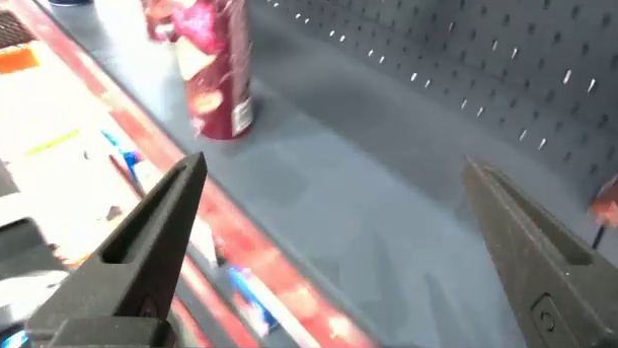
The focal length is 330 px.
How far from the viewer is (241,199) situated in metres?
0.30

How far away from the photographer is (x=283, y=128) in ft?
1.20

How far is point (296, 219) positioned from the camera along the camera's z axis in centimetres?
29.1

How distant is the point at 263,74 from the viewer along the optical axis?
1.388 ft

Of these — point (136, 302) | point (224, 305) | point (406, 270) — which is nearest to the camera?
point (136, 302)

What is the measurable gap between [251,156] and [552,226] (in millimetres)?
279

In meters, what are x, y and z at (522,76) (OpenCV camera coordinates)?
(0.236, -0.108, 0.362)

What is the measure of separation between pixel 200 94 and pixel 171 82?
0.11 m

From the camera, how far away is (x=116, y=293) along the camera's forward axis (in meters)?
0.07

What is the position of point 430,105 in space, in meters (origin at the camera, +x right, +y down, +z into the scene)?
(0.151, -0.086, 0.410)

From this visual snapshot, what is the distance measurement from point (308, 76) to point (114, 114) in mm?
232

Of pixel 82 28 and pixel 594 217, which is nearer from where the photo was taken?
pixel 594 217

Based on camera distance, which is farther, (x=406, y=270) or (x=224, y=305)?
(x=224, y=305)

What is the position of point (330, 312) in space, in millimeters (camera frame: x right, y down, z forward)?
(16, 102, 243)

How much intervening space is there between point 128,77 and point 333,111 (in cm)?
24.6

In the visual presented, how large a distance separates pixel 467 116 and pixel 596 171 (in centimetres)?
14.2

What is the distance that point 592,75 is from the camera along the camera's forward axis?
1.062ft

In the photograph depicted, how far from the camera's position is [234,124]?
333mm

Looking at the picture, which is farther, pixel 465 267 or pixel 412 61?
pixel 412 61

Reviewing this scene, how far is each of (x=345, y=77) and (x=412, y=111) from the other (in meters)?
0.10

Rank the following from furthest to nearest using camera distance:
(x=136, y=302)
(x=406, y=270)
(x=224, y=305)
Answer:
(x=224, y=305) > (x=406, y=270) > (x=136, y=302)

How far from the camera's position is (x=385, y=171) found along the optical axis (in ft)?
1.09

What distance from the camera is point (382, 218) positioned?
0.977 feet
